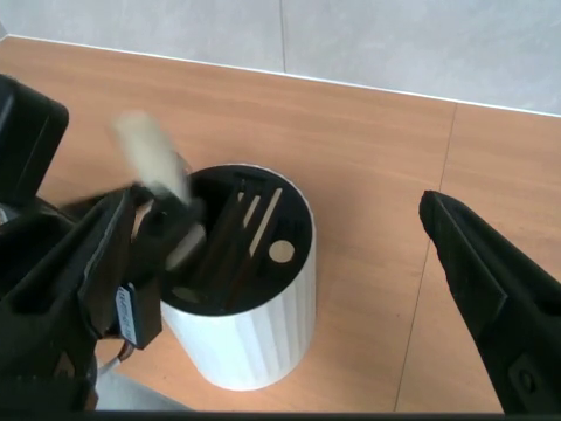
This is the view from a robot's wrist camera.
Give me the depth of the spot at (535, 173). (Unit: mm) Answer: 541 mm
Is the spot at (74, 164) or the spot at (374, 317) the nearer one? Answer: The spot at (374, 317)
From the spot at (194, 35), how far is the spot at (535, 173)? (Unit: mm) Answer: 609 mm
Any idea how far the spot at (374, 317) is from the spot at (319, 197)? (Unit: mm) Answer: 185 mm
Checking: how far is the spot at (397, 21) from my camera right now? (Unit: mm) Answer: 568 mm
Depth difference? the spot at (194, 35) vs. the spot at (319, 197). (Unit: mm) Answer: 165 mm
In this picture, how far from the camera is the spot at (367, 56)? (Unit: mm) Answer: 628 mm
